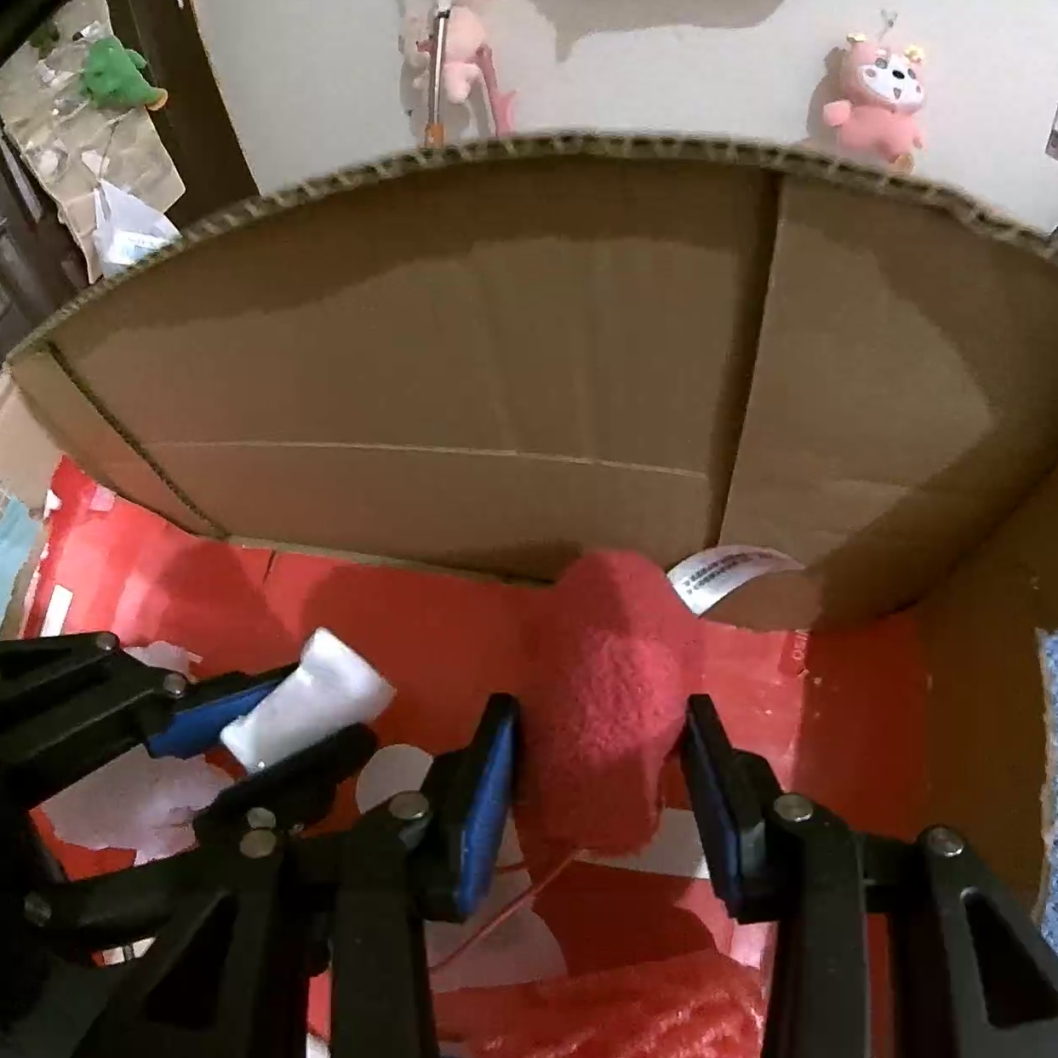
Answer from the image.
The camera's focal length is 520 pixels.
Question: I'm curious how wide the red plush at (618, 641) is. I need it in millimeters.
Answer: 34 mm.

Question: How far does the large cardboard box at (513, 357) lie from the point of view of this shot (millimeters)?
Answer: 86 mm.

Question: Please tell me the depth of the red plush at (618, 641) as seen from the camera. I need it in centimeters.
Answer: 11.0 cm.

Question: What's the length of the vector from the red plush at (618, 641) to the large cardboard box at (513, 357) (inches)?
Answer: 2.4 in.

